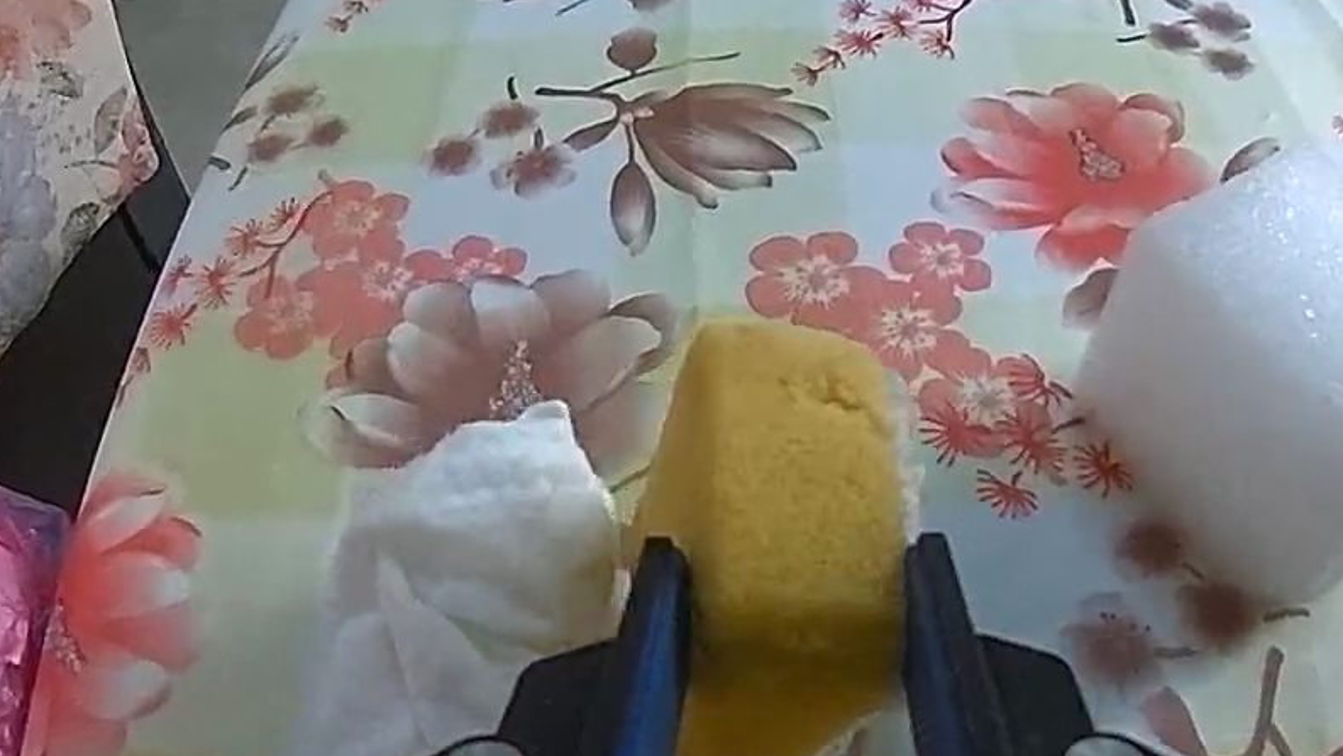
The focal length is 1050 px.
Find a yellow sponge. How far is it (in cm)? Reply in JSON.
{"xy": [778, 482], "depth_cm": 12.2}
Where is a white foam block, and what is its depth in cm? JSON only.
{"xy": [1267, 366], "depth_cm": 16.4}
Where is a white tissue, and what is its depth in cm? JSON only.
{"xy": [476, 558], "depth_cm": 14.4}
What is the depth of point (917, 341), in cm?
23.8
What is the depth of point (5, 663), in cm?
17.4
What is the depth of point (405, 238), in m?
0.257
